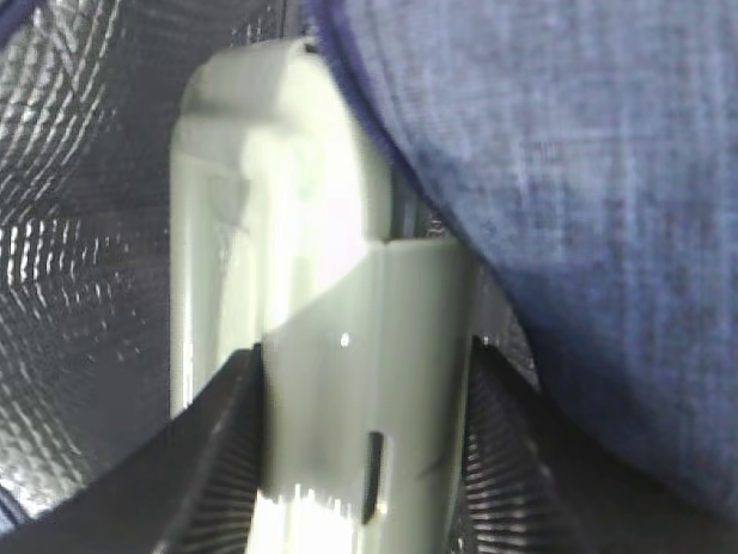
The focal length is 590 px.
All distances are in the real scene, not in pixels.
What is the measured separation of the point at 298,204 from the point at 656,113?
0.178 ft

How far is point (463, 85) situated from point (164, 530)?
61 mm

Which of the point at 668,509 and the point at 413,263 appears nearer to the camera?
the point at 668,509

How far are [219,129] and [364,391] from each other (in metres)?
0.059

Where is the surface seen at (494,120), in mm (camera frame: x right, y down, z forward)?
(16, -20, 73)

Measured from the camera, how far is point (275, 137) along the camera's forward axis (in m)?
0.100

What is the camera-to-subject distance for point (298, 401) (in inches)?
4.01

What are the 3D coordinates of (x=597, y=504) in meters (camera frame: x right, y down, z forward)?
(0.025, 0.025, 0.067)

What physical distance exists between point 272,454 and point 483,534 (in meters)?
0.038

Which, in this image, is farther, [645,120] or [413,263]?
[413,263]

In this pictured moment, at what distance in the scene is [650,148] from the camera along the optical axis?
6.7cm

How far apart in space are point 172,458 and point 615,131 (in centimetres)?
6.8

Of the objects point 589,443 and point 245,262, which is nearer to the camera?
point 589,443

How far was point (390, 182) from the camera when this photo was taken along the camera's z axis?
94 mm

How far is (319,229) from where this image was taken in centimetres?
9.6

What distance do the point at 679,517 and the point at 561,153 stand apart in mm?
42

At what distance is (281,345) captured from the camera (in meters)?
0.102

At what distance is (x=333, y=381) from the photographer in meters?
0.098

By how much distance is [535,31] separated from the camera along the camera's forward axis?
2.72 inches

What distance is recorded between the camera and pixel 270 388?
0.344ft

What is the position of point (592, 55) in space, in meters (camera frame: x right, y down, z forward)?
(0.026, -0.026, 0.067)
